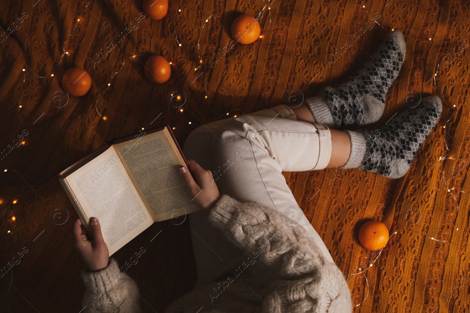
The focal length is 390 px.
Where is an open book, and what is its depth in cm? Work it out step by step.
Position in the image: (129, 185)
Edges: (75, 207), (185, 162)
Apparent size = √((185 − 75)² + (207 − 162)²) = 119 px
Physical size ≈ 23.7 cm
Distance = focal length × physical size / apparent size = 390 × 23.7 / 119 = 77.7 cm
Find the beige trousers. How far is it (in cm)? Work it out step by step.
Position in the image: (253, 173)
Edges: (197, 286), (292, 111)
Apparent size = √((292 − 197)² + (286 − 111)²) = 199 px
Physical size ≈ 44.4 cm
Distance = focal length × physical size / apparent size = 390 × 44.4 / 199 = 87.0 cm
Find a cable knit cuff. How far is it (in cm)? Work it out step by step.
Position in the image: (101, 277)
Edges: (85, 285), (118, 268)
Apparent size = √((118 − 85)² + (285 − 268)²) = 37 px
Physical size ≈ 7.4 cm
Distance = focal length × physical size / apparent size = 390 × 7.4 / 37 = 78.0 cm
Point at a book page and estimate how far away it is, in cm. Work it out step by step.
Position in the image: (110, 199)
Edges: (89, 162), (131, 239)
Apparent size = √((131 − 89)² + (239 − 162)²) = 88 px
Physical size ≈ 17.3 cm
Distance = focal length × physical size / apparent size = 390 × 17.3 / 88 = 76.7 cm
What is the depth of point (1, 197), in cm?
100.1
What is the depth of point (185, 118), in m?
1.07
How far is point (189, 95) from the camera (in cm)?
107.8
